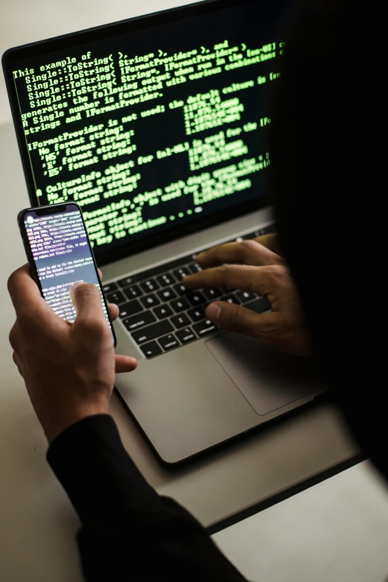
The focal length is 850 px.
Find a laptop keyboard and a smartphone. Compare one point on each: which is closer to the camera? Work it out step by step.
Laptop keyboard: pixel (173, 303), depth ≈ 89.8 cm
Smartphone: pixel (59, 255), depth ≈ 81.0 cm
Depths: 81.0 < 89.8
Answer: smartphone
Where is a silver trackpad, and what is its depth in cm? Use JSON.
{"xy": [264, 371], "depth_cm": 83.2}
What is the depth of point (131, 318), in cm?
88.1
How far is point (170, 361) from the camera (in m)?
0.843
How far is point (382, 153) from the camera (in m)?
0.523
